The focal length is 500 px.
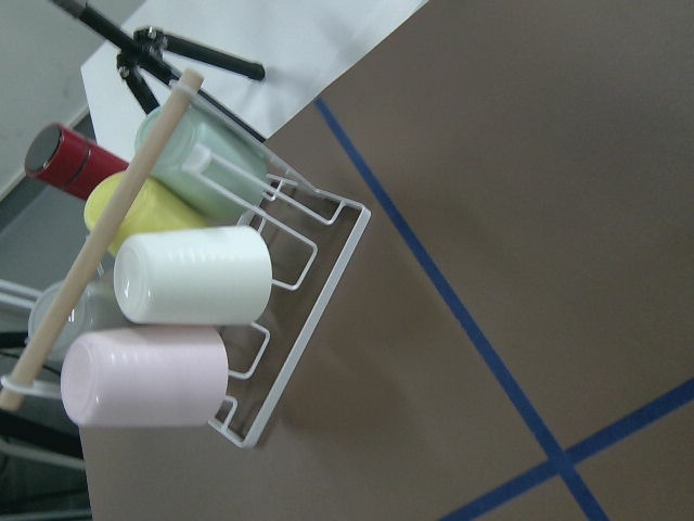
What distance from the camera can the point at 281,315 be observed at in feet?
1.47

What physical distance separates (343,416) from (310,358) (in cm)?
5.6

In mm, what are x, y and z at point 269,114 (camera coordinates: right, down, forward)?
(-100, -191, 647)

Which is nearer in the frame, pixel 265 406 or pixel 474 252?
pixel 474 252

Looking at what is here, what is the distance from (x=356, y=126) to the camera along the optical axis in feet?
1.57

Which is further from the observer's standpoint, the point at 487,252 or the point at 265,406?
the point at 265,406

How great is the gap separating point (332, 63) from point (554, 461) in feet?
1.63

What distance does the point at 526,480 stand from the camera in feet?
1.03

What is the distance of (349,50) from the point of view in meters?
0.60

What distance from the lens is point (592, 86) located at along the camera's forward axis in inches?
14.89

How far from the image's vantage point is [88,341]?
31.4cm

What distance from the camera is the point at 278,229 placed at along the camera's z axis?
48.4cm

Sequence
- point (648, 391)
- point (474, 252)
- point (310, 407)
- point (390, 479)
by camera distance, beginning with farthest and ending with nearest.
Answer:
point (310, 407), point (474, 252), point (390, 479), point (648, 391)

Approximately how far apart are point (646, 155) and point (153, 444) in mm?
475

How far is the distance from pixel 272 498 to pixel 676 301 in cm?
31.9

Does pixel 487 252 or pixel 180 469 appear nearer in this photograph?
pixel 487 252

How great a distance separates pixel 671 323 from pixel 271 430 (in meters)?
0.30

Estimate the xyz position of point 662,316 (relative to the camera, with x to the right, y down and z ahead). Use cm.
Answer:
(19.3, 3.2, 30.8)

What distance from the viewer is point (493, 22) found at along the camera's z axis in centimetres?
44.2

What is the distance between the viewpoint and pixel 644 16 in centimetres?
37.6

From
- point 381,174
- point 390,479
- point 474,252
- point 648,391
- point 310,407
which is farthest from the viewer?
point 381,174

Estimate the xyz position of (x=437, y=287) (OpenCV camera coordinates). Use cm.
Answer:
(6.9, 1.8, 38.6)

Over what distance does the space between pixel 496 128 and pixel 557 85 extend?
0.06 meters
